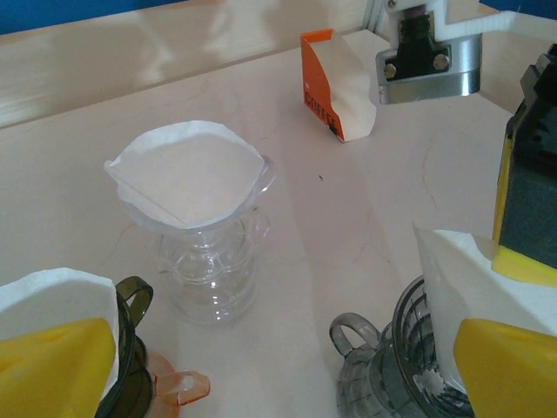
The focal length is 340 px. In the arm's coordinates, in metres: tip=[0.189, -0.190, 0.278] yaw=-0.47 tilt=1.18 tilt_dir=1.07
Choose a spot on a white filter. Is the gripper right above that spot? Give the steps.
White filter: at (185, 174)
Where the gripper would land: below the image
Gap right in the image ≈ -0.067 m
Gap up in the image ≈ 0.154 m
Image right, in the arm's axes = (cos(yaw), sin(yaw)) = (cos(-0.47), sin(-0.47)) = (0.892, -0.453)
Image up, in the arm's axes = (-sin(yaw), cos(yaw)) = (0.453, 0.892)
Move = gap right × image right + gap up × image up = -0.067 × (0.892, -0.453) + 0.154 × (0.453, 0.892) = (0.010, 0.168) m
New position = tip + move = (0.189, -0.190) + (0.010, 0.168) = (0.199, -0.022) m
Distance to move = √(0.010² + 0.168²) = 0.168 m
Lined up (within 0.02 m)? 0.168 ≥ 0.02, so no
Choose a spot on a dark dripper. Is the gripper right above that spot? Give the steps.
Dark dripper: at (130, 318)
Where the gripper would land: below the image
Gap right in the image ≈ -0.081 m
Gap up in the image ≈ 0.047 m
Image right, in the arm's axes = (cos(yaw), sin(yaw)) = (cos(-0.47), sin(-0.47)) = (0.892, -0.453)
Image up, in the arm's axes = (-sin(yaw), cos(yaw)) = (0.453, 0.892)
Move = gap right × image right + gap up × image up = -0.081 × (0.892, -0.453) + 0.047 × (0.453, 0.892) = (-0.051, 0.079) m
New position = tip + move = (0.189, -0.190) + (-0.051, 0.079) = (0.138, -0.111) m
Distance to move = √((-0.051)² + 0.079²) = 0.094 m
Lined up (within 0.02 m)? 0.094 ≥ 0.02, so no
